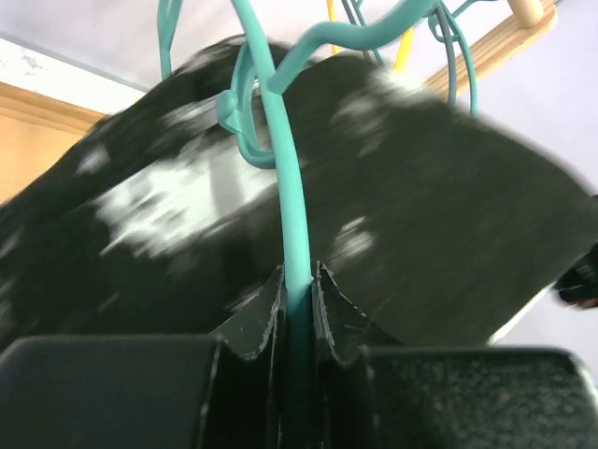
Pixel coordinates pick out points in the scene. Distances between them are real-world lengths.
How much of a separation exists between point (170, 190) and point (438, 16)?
1.322 ft

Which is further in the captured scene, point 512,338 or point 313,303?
point 512,338

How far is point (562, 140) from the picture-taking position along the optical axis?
0.78 metres

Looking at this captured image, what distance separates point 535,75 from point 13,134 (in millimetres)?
1014

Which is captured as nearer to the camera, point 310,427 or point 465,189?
point 310,427

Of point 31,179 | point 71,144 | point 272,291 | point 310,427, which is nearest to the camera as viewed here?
point 310,427

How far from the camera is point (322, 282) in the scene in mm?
129

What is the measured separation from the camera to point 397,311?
6.03 inches

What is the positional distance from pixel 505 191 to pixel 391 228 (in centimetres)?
6.3

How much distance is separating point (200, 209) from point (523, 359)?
16.9 centimetres

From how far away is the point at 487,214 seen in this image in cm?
17.7

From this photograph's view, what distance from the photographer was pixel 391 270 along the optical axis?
0.16 m

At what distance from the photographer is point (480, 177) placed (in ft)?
0.60

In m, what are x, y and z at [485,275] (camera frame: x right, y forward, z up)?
(0.081, 0.162, -0.022)

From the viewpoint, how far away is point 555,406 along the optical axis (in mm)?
31

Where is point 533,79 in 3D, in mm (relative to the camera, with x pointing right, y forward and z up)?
(529, 834, 338)

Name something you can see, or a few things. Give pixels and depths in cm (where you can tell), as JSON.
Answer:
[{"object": "teal hanger", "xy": [290, 215]}, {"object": "black trousers", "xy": [420, 215], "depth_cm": 17.4}]

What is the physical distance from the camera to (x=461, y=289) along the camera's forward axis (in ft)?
0.52
